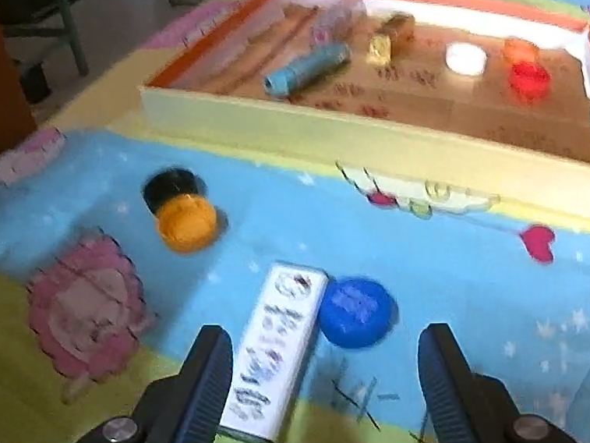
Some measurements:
**Question:** Would moving the blue cap at <357, 310> a bit to the right, as the camera sees it, bring it sideways closer to the white cap at <465, 60>? Format: JSON
**Answer:** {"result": "yes"}

**Question:** If you crop this photo a little at a time from the bottom edge, which of the blue cap at <357, 310> or the white cap at <465, 60> gets cut off first? Format: JSON
**Answer:** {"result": "the blue cap"}

**Question:** If this photo were flipped top-to-bottom, which side of the blue cap at <357, 310> would the white cap at <465, 60> be on: left or right? Format: JSON
**Answer:** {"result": "right"}

**Question:** Sweeping a ruler's edge bottom-to-top across the picture, which object does it meet first, the white cap at <465, 60> or the blue cap at <357, 310>? Format: JSON
**Answer:** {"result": "the blue cap"}

